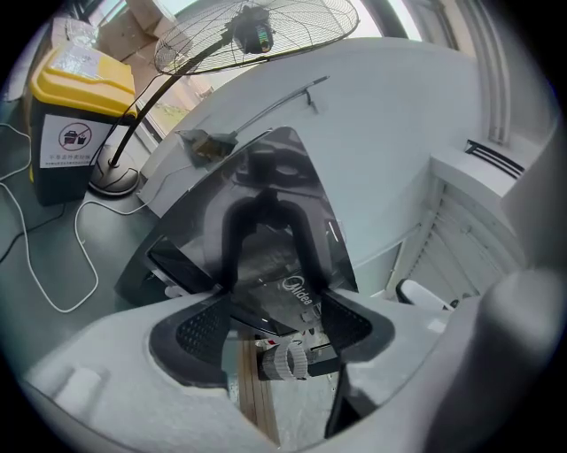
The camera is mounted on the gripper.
Q: How far does point (x=309, y=334) lie from the point of view of this shot? Use m.
A: About 2.744 m.
Q: For this image, determine the depth of point (x=166, y=185). Use m.
A: About 0.591 m.
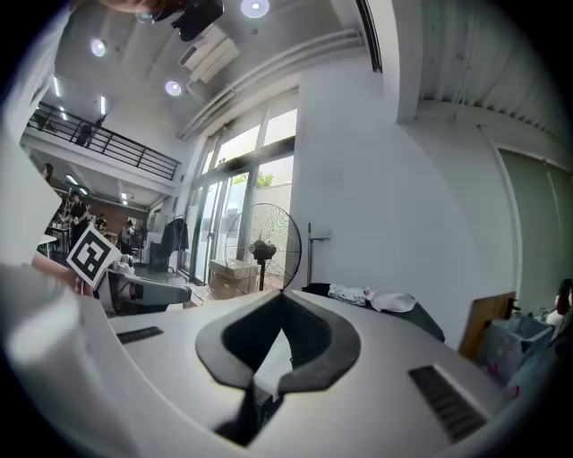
Q: How far does point (x=286, y=104) lie from the point of view of this shot? Use m.
A: About 2.409 m.
Q: For this image, determine the depth of point (x=200, y=269). Use m.
A: About 2.660 m.
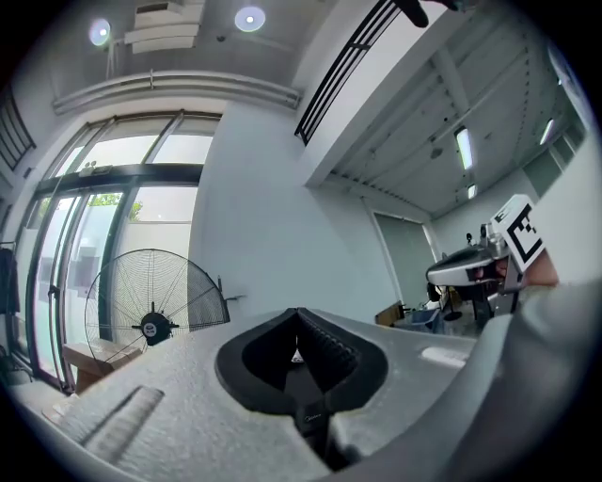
Q: How far does point (x=343, y=148) lie from the point of view of this shot? Use m.
A: About 1.321 m.
Q: For this image, determine the depth of point (x=423, y=261). Use m.
A: About 2.843 m.
